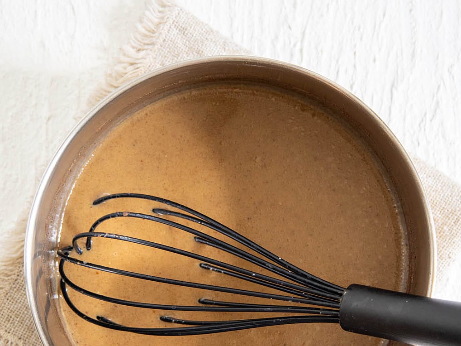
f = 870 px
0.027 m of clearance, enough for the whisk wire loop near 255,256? No.
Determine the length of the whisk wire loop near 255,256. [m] 0.123 m.
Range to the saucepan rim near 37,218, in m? 0.370 m.
